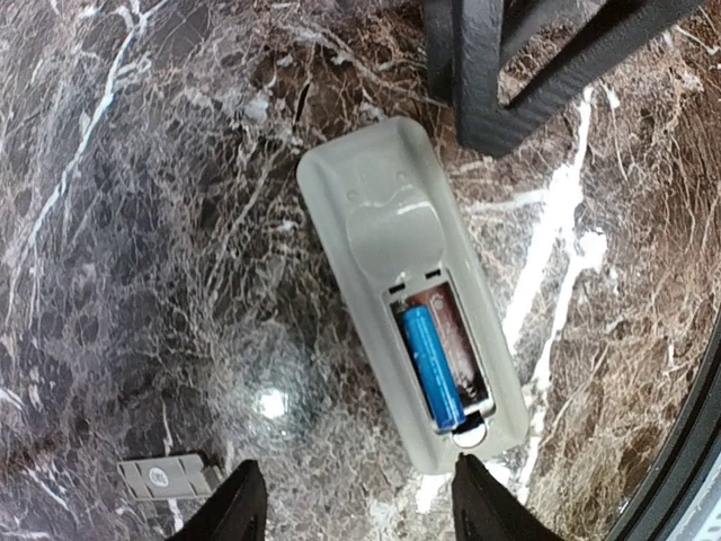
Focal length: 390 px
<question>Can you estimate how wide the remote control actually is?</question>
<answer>1.8 inches wide.</answer>
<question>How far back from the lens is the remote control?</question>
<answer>Roughly 4.9 inches.</answer>
